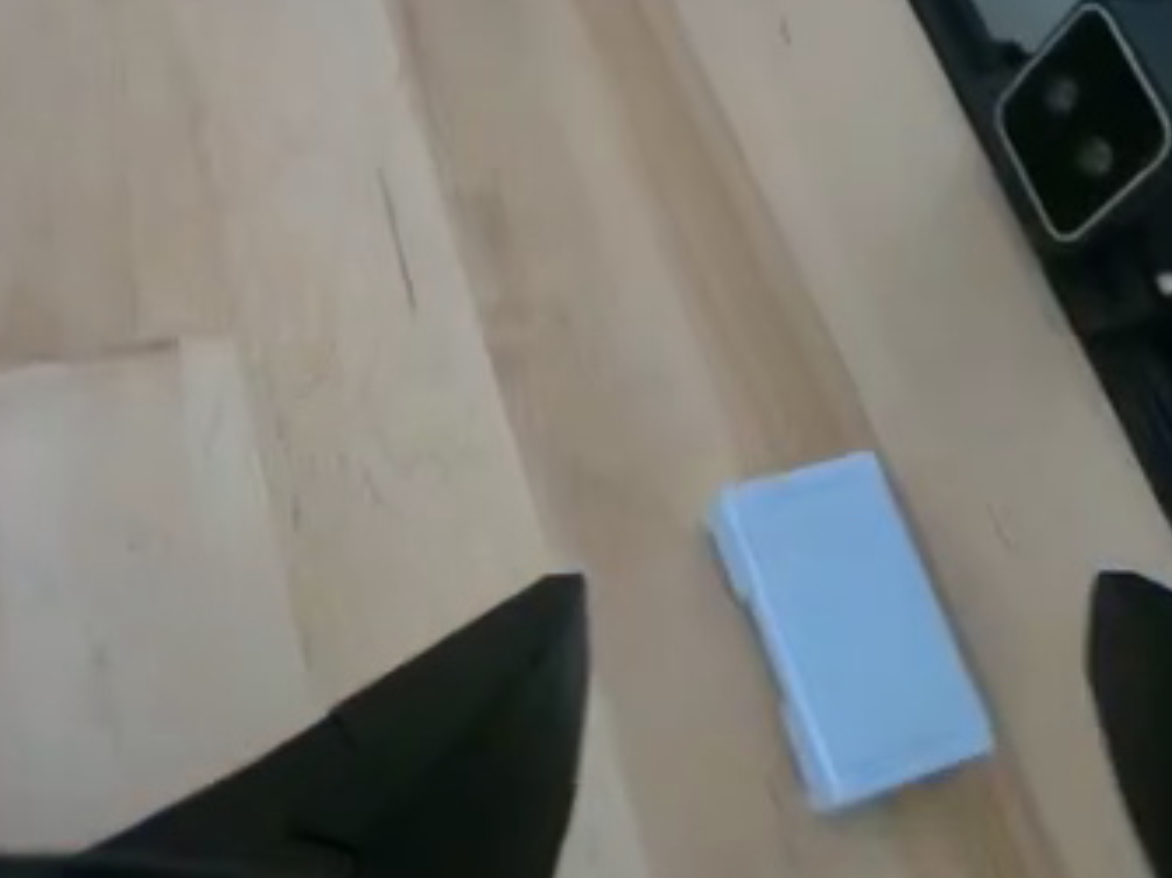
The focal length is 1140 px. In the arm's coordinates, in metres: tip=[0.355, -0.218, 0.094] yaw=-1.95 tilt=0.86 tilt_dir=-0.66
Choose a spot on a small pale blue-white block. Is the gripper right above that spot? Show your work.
Small pale blue-white block: pixel (886, 722)
Spot straight below the gripper: (619, 783)
Error right in the picture ≈ 0.044 m
Error up in the picture ≈ 0.010 m
Picture right, in the arm's axes = (cos(yaw), sin(yaw)) = (cos(-1.95), sin(-1.95)) = (-0.370, -0.929)
Picture up, in the arm's axes = (-sin(yaw), cos(yaw)) = (0.929, -0.370)
Move = error right × picture right + error up × picture up = 0.044 × (-0.370, -0.929) + 0.010 × (0.929, -0.370) = (-0.007, -0.045) m
Target = tip + move = (0.355, -0.218) + (-0.007, -0.045) = (0.348, -0.263) m
Length of the move = √((-0.007)² + (-0.045)²) = 0.046 m
Lined up (within 0.02 m)? 0.046 ≥ 0.02, so no
